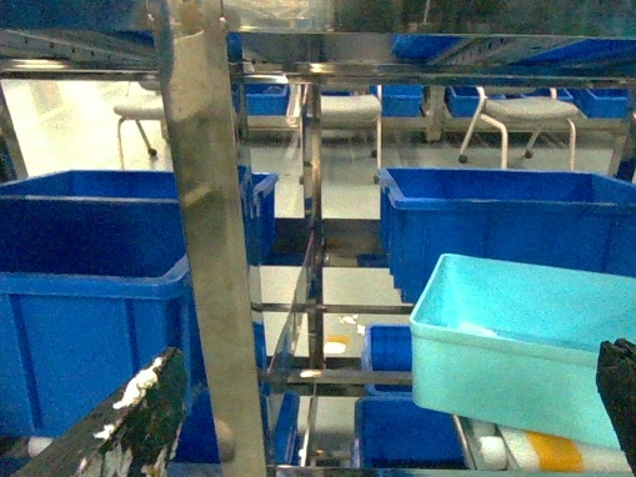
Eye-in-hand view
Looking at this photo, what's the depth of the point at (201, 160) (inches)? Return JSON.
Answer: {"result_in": 11}
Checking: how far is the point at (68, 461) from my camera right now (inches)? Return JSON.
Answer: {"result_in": 3}
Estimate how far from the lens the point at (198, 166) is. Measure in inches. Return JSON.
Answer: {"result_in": 11}
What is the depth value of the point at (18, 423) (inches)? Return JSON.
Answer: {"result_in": 19}
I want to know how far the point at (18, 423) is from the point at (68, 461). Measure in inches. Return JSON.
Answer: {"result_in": 20}
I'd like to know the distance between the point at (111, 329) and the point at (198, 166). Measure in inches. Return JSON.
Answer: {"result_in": 9}
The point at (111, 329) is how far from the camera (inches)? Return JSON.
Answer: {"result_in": 18}
